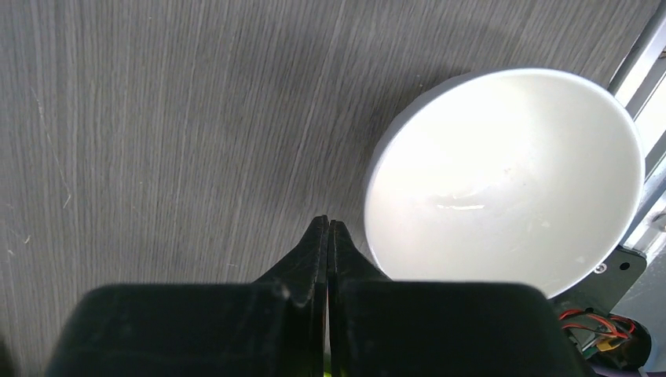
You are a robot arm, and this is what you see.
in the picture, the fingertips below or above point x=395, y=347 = above
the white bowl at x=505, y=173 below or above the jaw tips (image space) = above
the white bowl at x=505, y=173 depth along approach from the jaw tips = 0.04 metres
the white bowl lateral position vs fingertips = 0.10 metres right
